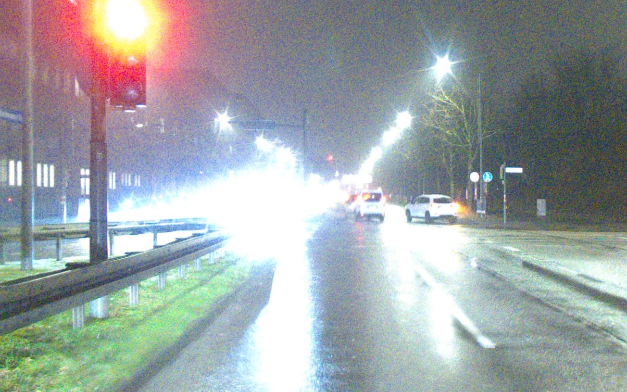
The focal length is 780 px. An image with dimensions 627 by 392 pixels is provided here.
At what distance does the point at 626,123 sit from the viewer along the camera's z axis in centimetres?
5196

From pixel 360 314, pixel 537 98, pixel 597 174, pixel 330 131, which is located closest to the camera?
pixel 360 314

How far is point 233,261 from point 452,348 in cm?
796

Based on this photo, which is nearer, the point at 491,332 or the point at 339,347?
the point at 339,347

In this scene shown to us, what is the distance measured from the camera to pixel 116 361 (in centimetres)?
650

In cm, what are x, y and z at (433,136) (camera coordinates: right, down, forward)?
(942, -446, 6058)

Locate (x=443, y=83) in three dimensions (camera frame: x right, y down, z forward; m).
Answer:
(9.83, -8.15, 58.38)

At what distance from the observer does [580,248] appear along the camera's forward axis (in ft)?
71.4

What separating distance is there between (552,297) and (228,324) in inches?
209

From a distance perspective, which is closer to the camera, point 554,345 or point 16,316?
point 16,316

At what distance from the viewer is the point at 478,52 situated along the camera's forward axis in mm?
55337

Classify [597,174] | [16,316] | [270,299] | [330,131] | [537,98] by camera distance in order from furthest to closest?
[537,98], [597,174], [330,131], [270,299], [16,316]

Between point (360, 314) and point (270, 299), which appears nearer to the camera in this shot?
point (360, 314)

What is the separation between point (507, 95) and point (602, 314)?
49874 mm

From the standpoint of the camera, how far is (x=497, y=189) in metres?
52.1

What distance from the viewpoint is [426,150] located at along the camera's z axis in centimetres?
7682

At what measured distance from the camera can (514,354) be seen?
25.3 ft

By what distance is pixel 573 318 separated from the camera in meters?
9.95

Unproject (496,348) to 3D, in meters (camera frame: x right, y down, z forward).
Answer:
(1.92, 1.53, 8.05)

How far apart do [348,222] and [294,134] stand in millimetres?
5398

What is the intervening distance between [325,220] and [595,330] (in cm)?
3332

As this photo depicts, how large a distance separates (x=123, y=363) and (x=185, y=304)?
3.29 meters

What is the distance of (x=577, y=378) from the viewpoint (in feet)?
22.4
